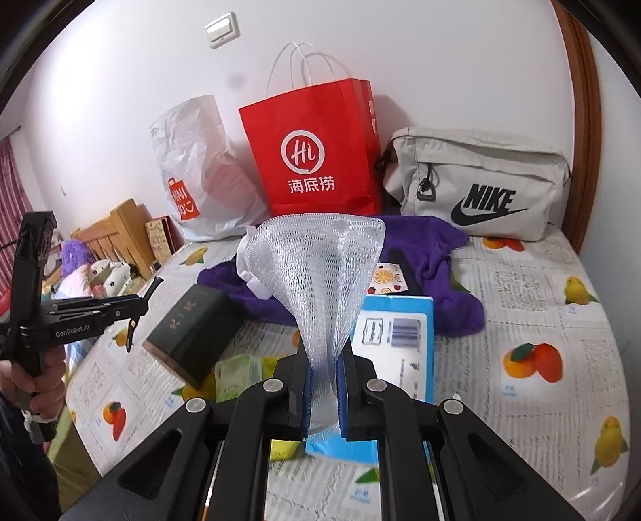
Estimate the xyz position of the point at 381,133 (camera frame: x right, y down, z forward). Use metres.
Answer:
(0.125, -0.266, 0.459)

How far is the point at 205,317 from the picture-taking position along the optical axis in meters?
0.267

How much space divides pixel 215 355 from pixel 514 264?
450 millimetres

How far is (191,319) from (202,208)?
0.290 metres

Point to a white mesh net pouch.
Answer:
[320,273]

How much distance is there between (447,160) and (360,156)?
0.145 metres

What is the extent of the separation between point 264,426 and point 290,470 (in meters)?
0.176

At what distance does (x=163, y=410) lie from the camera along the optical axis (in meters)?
0.224

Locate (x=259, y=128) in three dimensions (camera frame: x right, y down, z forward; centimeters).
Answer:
(-11.5, -24.9, 41.5)

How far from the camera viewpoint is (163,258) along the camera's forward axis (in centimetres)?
88.0

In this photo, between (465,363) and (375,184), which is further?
(375,184)

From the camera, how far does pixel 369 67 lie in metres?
0.381

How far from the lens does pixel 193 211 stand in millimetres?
479

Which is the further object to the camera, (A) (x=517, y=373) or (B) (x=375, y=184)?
(B) (x=375, y=184)

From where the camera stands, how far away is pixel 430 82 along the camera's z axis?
1.187ft

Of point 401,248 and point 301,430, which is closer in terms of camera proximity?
point 301,430

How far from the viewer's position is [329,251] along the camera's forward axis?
0.397ft

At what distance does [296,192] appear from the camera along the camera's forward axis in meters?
0.477
